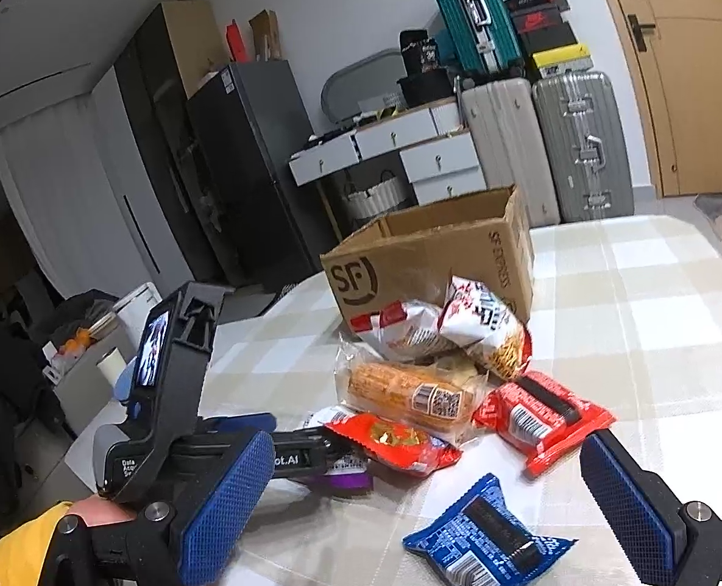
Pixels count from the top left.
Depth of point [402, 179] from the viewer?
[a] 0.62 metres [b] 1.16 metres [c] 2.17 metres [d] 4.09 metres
c
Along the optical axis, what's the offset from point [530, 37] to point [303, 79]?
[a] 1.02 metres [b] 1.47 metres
a
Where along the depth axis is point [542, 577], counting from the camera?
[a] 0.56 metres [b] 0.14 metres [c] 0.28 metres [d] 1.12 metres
b
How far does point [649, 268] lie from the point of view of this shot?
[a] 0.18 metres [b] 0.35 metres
b
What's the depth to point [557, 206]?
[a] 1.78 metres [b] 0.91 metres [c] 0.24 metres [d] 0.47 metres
a
